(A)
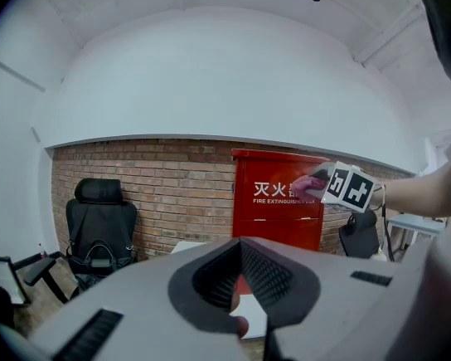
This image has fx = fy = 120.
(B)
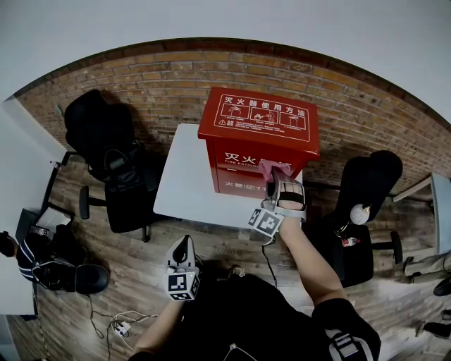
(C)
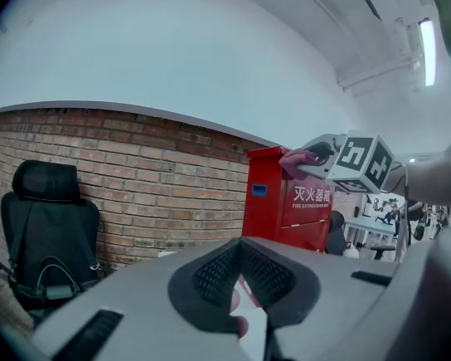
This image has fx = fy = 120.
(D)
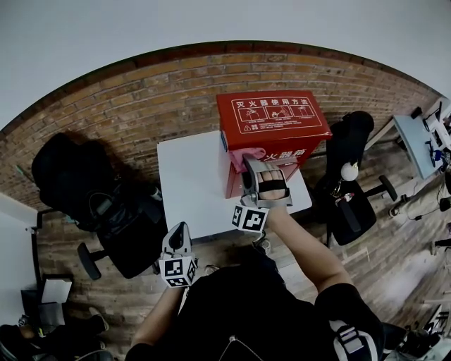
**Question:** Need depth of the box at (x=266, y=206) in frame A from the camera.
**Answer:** 377 millimetres.

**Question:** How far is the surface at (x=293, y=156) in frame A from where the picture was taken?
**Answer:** 365 millimetres.

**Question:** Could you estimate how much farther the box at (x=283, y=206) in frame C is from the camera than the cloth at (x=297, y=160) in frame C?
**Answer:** 62 millimetres.

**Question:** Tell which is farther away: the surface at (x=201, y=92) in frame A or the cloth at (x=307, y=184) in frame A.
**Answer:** The surface at (x=201, y=92) in frame A.

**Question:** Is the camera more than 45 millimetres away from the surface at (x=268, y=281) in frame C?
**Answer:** Yep.

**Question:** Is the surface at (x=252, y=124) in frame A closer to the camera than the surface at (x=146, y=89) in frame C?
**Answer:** Nope.

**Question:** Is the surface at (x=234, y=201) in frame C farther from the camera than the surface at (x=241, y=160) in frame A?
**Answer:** Yep.

